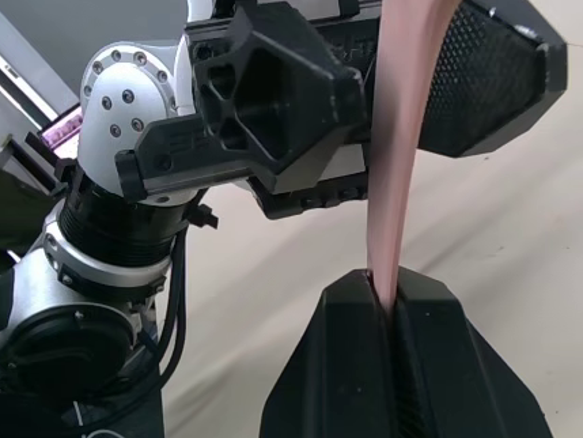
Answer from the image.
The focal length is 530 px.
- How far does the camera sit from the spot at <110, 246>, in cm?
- about 26.5 cm
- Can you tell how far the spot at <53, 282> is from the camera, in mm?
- about 276 mm
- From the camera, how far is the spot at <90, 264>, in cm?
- about 26.6 cm
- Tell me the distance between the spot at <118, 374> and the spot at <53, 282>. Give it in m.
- about 0.074 m
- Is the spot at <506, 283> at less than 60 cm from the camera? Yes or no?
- yes
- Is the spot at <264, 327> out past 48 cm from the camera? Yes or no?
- no
